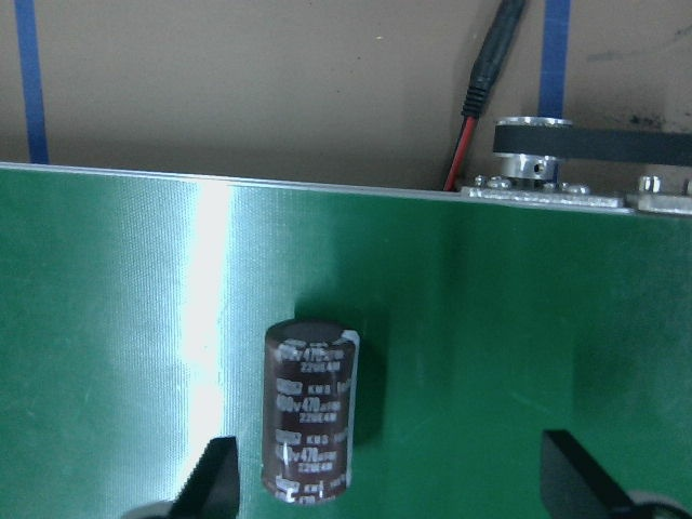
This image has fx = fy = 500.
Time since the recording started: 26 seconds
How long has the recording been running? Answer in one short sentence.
The recording has been running for 26 seconds.
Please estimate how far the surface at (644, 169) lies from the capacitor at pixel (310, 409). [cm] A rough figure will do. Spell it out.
seventeen centimetres
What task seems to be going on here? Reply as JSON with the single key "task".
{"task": "picking up a capacitor from a green conveyor belt"}
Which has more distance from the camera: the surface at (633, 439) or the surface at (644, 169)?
the surface at (644, 169)
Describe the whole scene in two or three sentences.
A dark cylindrical capacitor with pale printed markings lies on a green surface that looks like a conveyor belt, with a bright streak of reflected light to its left. Two dark gripper fingers are partly visible at the bottom edge, spread apart. Beyond the green surface are a brownish surface with blue stripes, a dark cable with a red wire, and a black drive belt around a metal pulley.
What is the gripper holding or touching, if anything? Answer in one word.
Nothing
